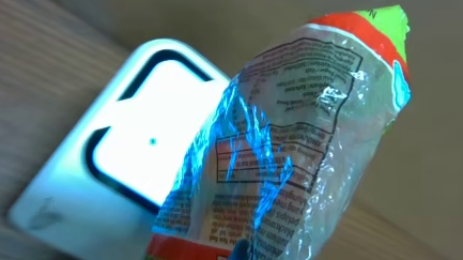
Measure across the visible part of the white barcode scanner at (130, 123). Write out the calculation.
Actual size ≈ 13.4 cm
Opposite edges: (66, 252), (172, 40)
Size in the image = √((172 - 66)² + (252 - 40)²) = 237 px
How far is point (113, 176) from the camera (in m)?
0.173
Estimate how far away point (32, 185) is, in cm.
16.2
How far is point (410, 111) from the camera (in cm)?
30.4
